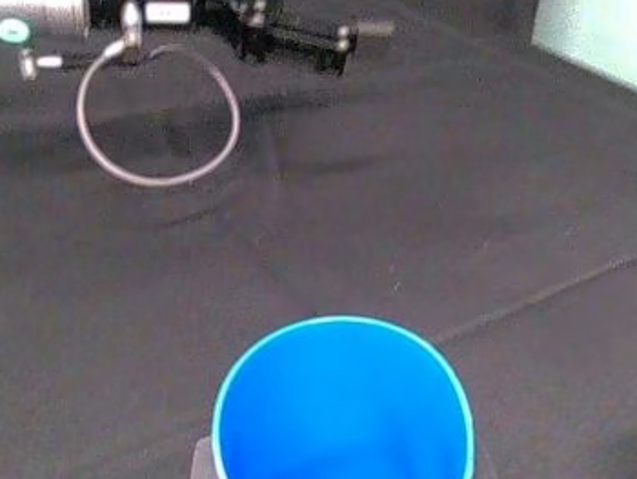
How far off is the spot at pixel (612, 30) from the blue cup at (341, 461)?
Estimated: 82.9 cm.
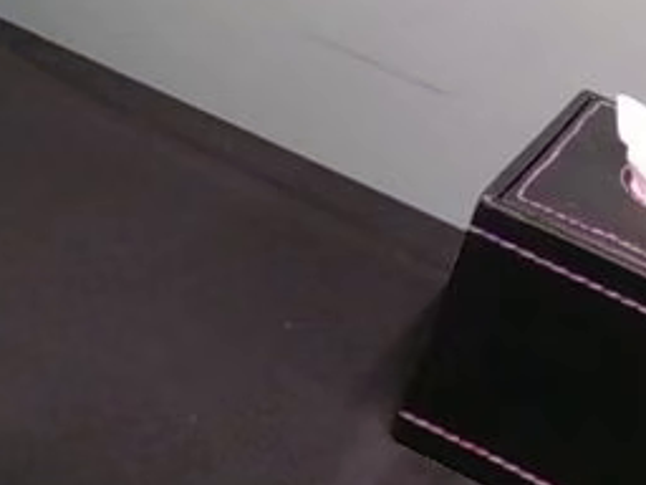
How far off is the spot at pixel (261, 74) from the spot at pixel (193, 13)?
Estimated: 7.1 cm.
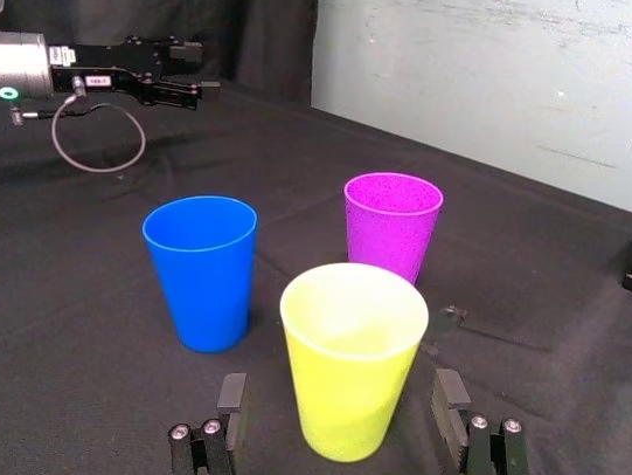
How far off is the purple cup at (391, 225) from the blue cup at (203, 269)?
Estimated: 11.3 cm.
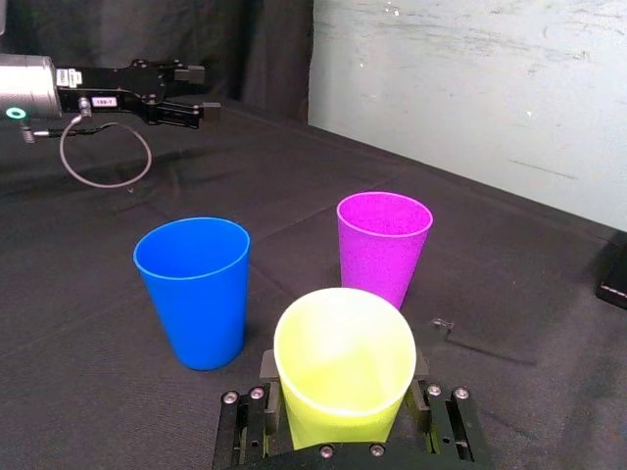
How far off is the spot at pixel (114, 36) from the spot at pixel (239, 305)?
Estimated: 74.2 cm.
